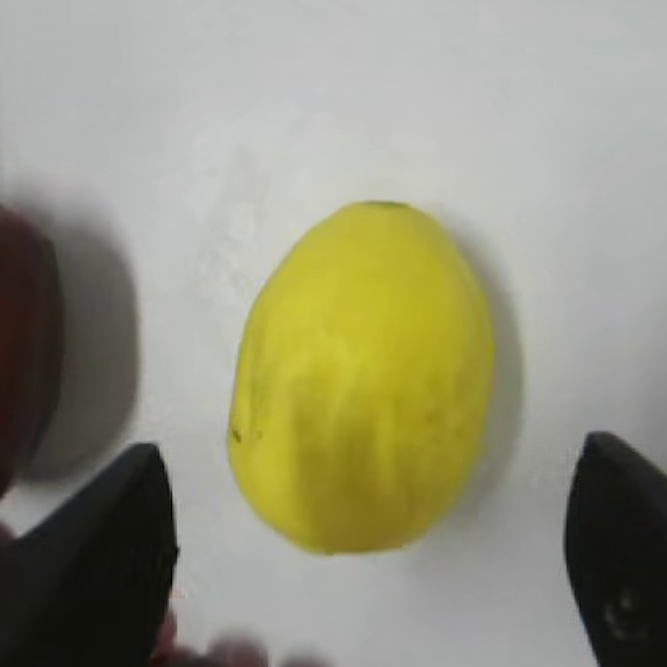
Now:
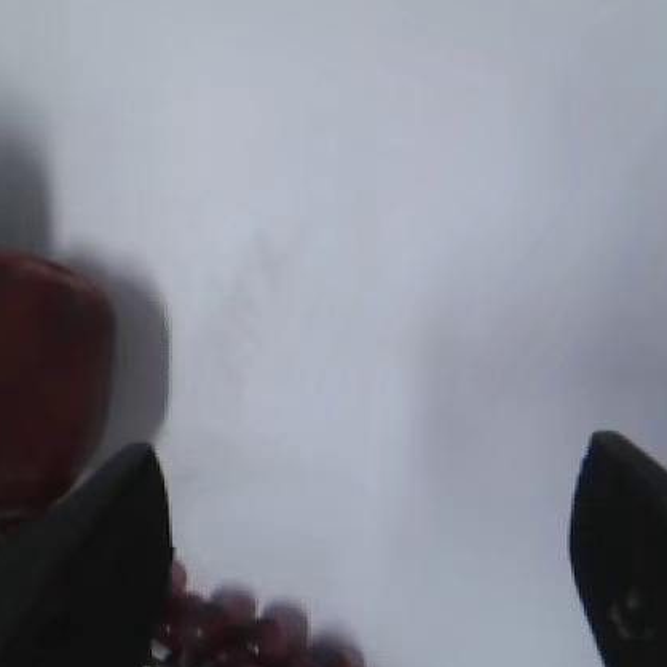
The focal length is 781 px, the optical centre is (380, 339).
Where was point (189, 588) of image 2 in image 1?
[178, 639]
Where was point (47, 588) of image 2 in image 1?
on the gripper
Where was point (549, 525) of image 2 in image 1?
hidden
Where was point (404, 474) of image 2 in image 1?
hidden
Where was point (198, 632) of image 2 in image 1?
out of view
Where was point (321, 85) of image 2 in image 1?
out of view
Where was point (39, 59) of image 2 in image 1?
out of view
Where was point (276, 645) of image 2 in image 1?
out of view
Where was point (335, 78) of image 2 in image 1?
out of view
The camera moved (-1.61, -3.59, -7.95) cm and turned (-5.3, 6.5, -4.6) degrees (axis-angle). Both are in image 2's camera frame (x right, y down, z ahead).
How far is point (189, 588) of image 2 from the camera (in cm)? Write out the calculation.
In image 1: (178, 639)
Lens distortion: small
Without the rotation = (178, 639) rotated by (5.3, -6.5, 4.6) degrees = (67, 548)
Parallax in x = 67 - 189 = -122 px
Pixels from centre = 67 - 380 = -313 px
Depth = (focal length × move right - pixels from centre × move ahead) / parallax = (781 × (-1.61) - (-313) × (-7.95)) / (-122) = (-1257.41 - 2488.35) / (-122) = -3745.76 / (-122) = 30.7 cm
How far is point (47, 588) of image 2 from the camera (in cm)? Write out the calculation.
In image 1: it moves with the camera, so can't triangulate
Estimated depth ≈ 8.0 cm
